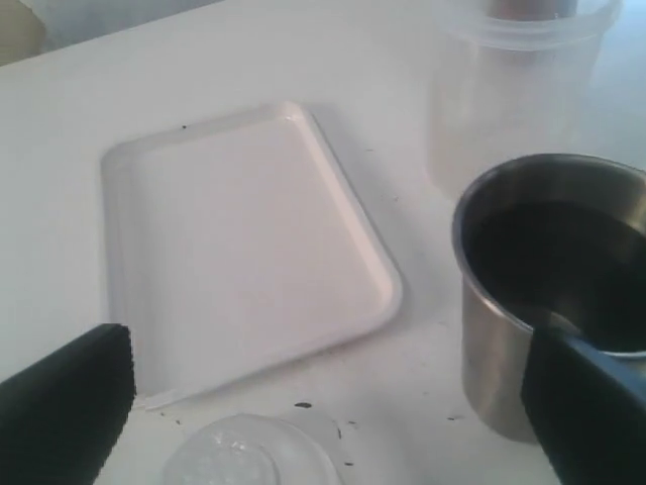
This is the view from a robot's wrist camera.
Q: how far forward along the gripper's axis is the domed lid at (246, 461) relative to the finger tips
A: around 66 mm
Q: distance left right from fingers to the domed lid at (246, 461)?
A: 34 mm to the left
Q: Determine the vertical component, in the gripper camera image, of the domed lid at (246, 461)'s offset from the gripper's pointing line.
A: 102 mm down
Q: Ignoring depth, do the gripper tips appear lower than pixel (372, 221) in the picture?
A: yes
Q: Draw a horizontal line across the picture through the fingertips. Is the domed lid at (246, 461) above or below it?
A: below
